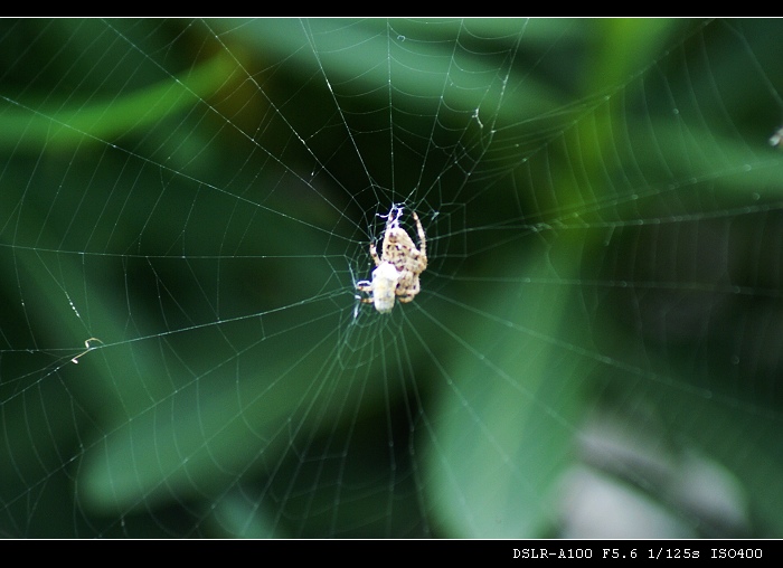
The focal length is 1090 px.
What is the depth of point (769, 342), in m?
0.132
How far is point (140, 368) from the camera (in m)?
0.124
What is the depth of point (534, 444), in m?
0.123
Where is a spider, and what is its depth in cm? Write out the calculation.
Pixel: (395, 265)
Endpoints: (380, 312), (414, 211)
Apparent size = √((414 − 380)² + (312 − 211)²) = 107 px
True size ≈ 1.5 cm
Depth = focal length × true size / apparent size = 1090 × 1.5 / 107 = 15.3 cm
